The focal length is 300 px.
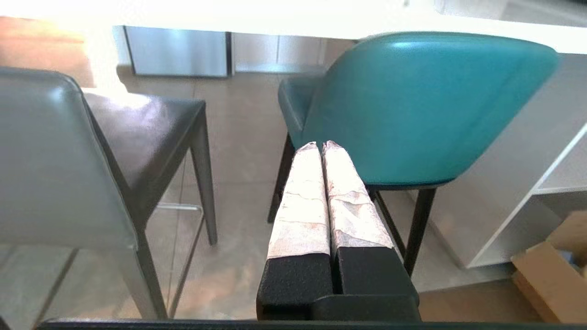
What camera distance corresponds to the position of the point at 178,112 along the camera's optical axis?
2.186ft

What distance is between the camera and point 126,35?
1.90 metres

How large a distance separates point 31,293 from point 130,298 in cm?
28.1

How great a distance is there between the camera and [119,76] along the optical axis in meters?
2.08

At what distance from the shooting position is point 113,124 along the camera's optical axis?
604 millimetres

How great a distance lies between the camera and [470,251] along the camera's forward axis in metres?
0.96

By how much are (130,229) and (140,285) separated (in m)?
0.13

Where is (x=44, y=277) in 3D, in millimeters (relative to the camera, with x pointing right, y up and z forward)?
(-774, -340, 912)

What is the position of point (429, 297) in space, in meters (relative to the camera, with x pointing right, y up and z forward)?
(0.461, -0.441, 1.003)

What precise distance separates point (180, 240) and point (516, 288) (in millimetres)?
1225

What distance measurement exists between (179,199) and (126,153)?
0.74 metres

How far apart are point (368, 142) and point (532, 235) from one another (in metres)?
0.98

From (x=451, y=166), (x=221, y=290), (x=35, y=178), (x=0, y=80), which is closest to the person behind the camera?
(x=0, y=80)

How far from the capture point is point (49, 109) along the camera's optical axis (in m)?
0.28

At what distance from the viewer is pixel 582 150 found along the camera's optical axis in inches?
37.59

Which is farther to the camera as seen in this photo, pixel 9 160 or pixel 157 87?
pixel 157 87

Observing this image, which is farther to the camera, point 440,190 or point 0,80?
point 440,190

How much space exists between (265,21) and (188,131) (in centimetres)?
34.6

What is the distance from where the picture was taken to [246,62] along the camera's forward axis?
7.274ft

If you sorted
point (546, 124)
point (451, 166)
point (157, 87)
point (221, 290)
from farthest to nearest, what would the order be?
point (157, 87), point (221, 290), point (546, 124), point (451, 166)

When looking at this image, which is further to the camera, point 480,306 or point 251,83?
point 251,83

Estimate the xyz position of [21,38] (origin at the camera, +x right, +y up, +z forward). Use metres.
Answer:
(-2.243, 1.065, 2.426)

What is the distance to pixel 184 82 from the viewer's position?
210.1cm
